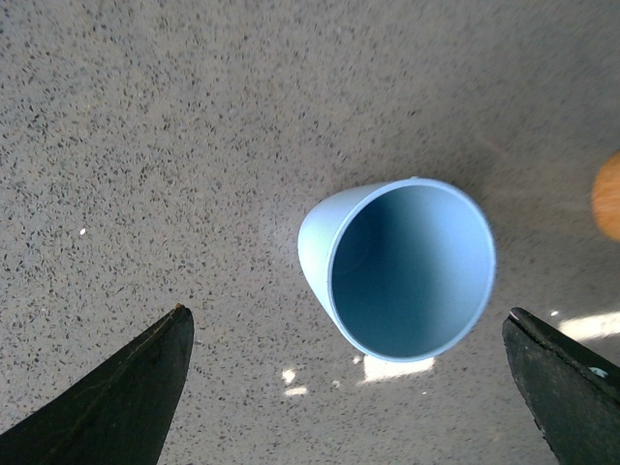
viewer distance to the spot at <243, 310> (centimeters):
24.5
the spot at <576, 95> observed depth (centimeters):
29.6
the spot at <576, 95> / the spot at <73, 187> distance (centimeters):
35.8
depth reading for the spot at <170, 340> (centimeters):
8.7
depth order the spot at <77, 404> vs the spot at <30, 397> - farther:
spot at <30, 397>
